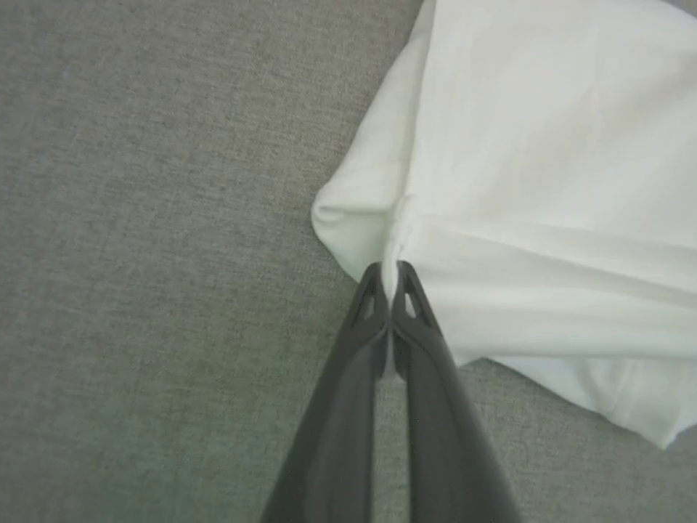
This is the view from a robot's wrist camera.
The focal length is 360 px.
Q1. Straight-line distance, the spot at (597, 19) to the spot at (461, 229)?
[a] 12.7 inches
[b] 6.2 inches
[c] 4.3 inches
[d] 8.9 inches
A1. b

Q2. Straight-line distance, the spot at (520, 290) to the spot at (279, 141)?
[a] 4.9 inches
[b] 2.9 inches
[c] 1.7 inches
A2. a

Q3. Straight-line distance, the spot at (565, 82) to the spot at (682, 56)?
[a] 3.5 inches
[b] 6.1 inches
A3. a

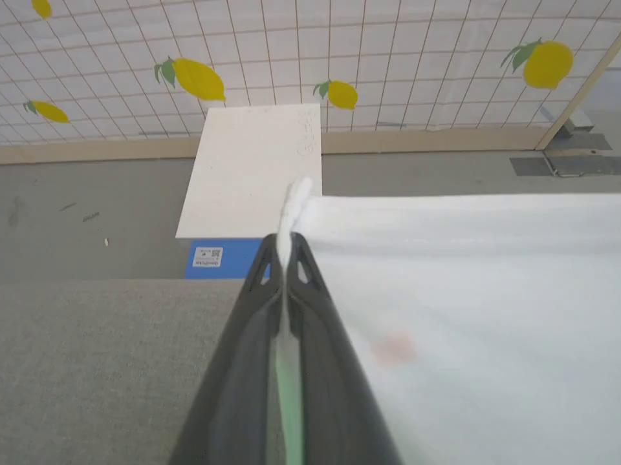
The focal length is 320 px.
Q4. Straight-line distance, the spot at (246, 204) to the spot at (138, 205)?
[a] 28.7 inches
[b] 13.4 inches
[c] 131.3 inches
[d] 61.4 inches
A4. b

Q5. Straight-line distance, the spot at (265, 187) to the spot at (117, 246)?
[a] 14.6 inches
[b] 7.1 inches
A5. a

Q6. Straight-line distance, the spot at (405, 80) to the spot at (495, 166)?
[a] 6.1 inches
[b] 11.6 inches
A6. b

